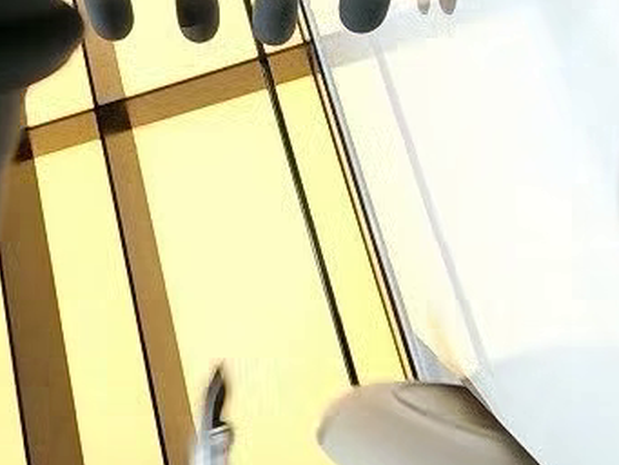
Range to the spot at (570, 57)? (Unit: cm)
11.6

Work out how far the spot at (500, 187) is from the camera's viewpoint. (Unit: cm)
18.8

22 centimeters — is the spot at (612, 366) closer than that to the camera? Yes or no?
Yes

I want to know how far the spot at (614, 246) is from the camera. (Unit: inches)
5.1

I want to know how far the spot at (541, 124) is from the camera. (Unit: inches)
5.6

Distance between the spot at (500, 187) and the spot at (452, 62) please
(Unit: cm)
4.3

